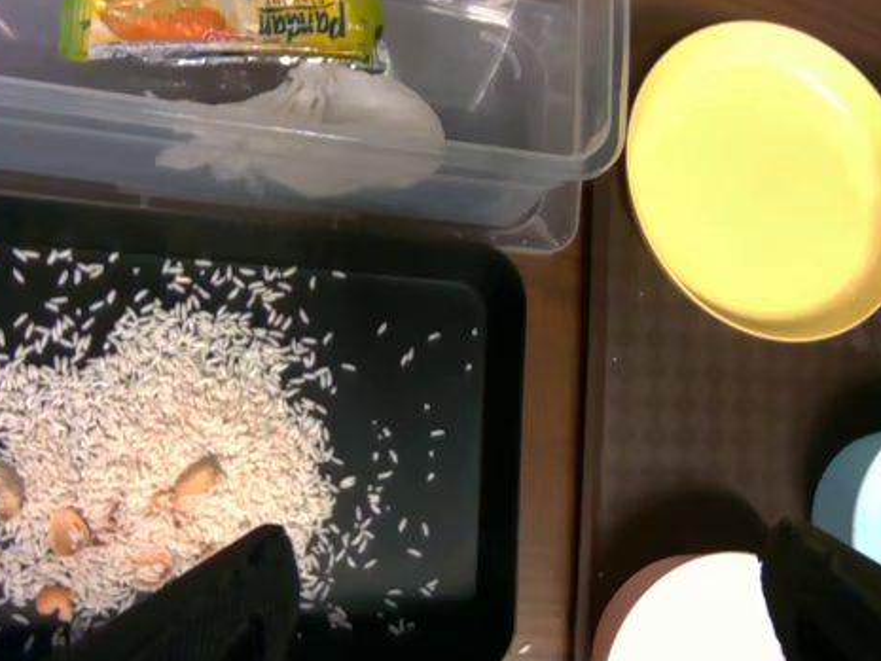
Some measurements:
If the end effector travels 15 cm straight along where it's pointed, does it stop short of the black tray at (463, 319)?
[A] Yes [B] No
[A] Yes
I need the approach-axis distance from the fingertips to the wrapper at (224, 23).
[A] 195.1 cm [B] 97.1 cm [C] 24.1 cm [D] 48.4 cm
[C] 24.1 cm
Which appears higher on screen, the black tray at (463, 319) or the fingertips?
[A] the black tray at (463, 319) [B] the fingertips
[A] the black tray at (463, 319)
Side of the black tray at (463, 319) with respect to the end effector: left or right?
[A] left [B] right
[A] left
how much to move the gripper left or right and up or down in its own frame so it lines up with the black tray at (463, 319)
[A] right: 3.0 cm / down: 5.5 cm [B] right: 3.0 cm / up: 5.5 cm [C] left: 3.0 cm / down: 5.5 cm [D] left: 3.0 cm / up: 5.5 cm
[C] left: 3.0 cm / down: 5.5 cm
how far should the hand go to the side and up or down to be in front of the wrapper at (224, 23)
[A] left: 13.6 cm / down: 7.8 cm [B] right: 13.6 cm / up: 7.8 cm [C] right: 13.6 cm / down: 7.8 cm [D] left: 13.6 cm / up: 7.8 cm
[D] left: 13.6 cm / up: 7.8 cm
